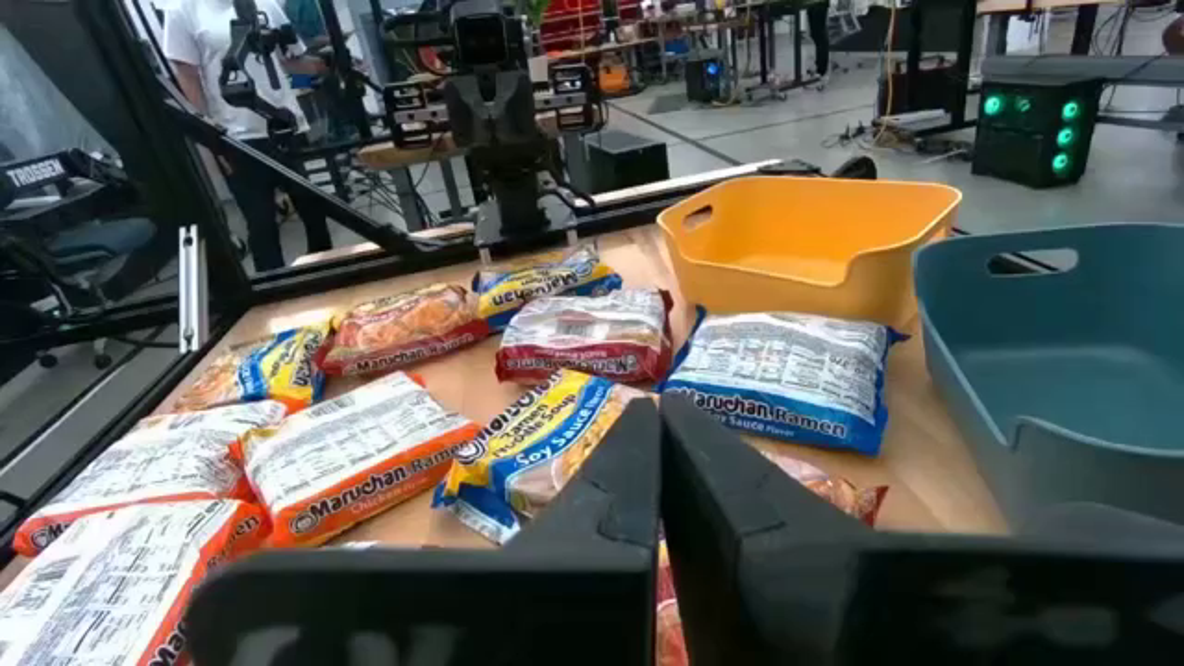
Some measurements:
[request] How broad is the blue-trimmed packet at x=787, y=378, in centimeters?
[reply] Close to 12.3 centimeters.
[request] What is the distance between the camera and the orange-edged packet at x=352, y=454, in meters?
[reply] It's about 0.346 meters away.
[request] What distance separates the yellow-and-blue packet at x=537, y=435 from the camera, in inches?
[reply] Maybe 13.4 inches.
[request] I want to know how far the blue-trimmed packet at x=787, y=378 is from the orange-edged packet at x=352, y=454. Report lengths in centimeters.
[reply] It comes to 25.5 centimeters.
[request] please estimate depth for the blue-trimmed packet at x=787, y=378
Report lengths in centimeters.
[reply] 34.7 centimeters from the camera.
